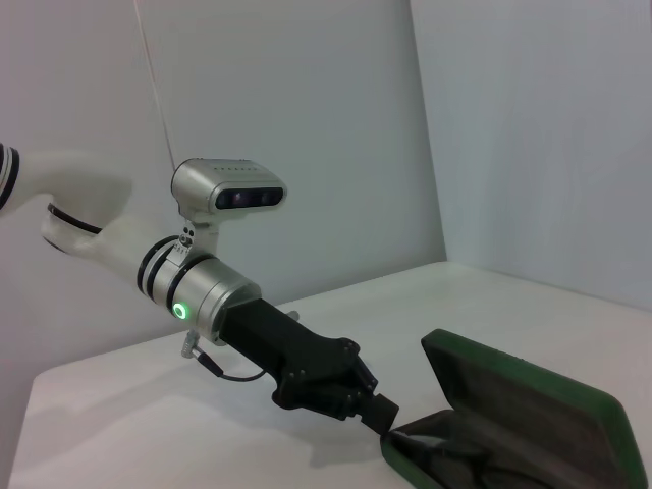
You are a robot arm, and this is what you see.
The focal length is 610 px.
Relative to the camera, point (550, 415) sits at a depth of 34.9 cm.
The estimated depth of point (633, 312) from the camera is 62.9 cm.
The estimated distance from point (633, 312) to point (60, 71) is 66.5 cm.
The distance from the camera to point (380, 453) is 45.4 cm.
